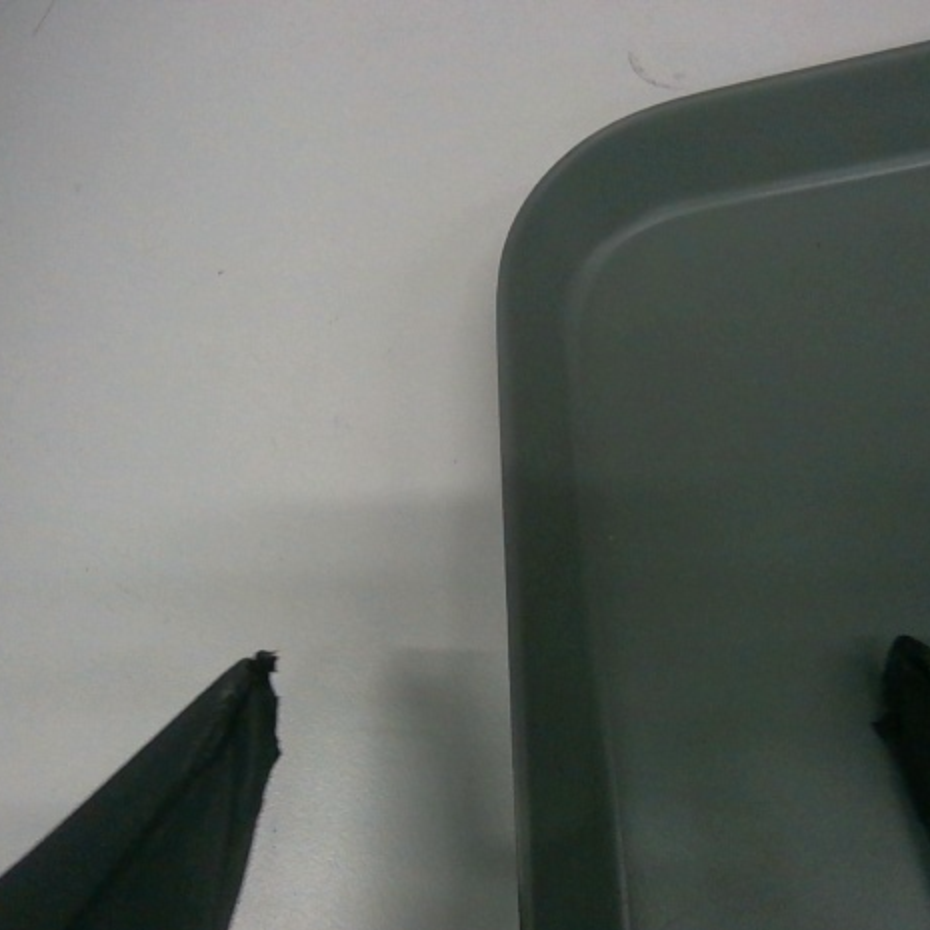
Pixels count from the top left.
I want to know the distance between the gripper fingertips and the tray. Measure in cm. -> Looks like 7.2 centimeters.
